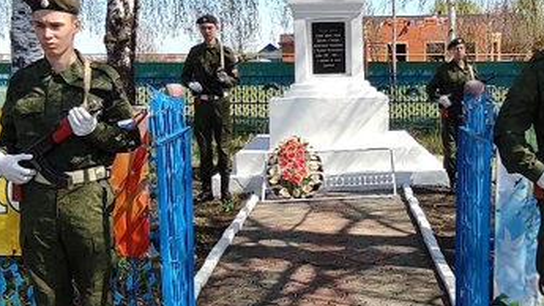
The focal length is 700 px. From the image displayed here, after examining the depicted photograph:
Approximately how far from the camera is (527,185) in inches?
151

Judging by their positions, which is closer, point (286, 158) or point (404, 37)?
point (286, 158)

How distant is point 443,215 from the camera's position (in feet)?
24.5

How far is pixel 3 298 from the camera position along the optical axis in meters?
4.26

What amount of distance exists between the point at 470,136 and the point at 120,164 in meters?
1.99

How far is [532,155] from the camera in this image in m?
3.09

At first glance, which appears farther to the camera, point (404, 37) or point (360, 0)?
point (404, 37)

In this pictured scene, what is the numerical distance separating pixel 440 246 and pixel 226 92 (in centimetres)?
343

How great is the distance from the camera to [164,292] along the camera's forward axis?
11.6 ft

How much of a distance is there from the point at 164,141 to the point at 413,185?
6.07m

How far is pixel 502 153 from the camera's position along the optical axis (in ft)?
10.6

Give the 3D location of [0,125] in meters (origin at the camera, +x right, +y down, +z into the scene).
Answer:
(-1.45, -0.15, 3.99)

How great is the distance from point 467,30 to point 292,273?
38085 millimetres

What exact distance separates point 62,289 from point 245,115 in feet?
47.3

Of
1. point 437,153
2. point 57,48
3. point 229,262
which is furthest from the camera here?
point 437,153

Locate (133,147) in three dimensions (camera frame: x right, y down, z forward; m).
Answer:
(-0.67, -0.03, 3.56)

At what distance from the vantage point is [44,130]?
3.52 metres

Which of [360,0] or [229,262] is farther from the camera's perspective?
[360,0]

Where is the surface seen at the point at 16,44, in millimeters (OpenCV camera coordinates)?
(-1951, -838, 5685)

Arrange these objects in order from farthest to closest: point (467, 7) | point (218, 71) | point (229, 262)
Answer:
point (467, 7)
point (218, 71)
point (229, 262)

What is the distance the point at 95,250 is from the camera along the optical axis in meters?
3.50

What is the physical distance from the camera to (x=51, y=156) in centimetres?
351

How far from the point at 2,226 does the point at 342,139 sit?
5923mm
